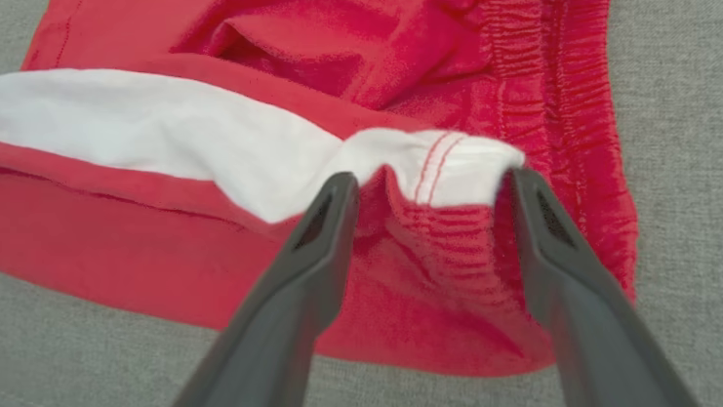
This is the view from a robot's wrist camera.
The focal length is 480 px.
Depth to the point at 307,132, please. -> That's 145mm.
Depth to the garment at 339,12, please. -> That's 174mm.
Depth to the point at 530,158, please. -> That's 143mm.
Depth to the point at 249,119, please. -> That's 157mm.
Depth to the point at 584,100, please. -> That's 146mm.
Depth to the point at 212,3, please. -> That's 188mm.
